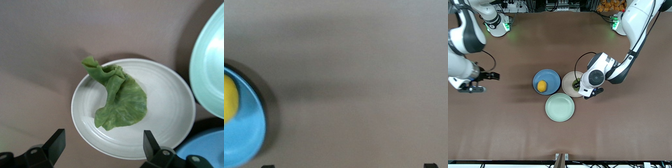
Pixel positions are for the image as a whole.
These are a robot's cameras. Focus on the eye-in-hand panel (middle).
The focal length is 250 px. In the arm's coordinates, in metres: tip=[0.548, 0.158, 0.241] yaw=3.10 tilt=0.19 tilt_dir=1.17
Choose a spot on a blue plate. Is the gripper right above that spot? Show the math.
Blue plate: pixel (236, 146)
Where the gripper would land: (368, 70)
Offset right in the image ≈ -0.228 m
Offset up in the image ≈ -0.136 m
Image right, in the arm's axes = (cos(yaw), sin(yaw)) = (cos(3.10), sin(3.10)) = (-0.999, 0.042)
Image up, in the arm's axes = (-sin(yaw), cos(yaw)) = (-0.042, -0.999)
Move = offset right * image right + offset up * image up = -0.228 * (-0.999, 0.042) + (-0.136) * (-0.042, -0.999) = (0.233, 0.126) m
Goal = tip + move = (0.548, 0.158) + (0.233, 0.126) = (0.781, 0.284) m
Length of the move = sqrt(0.233^2 + 0.126^2) = 0.265 m
Lined up (within 0.02 m)? 0.265 >= 0.02, so no
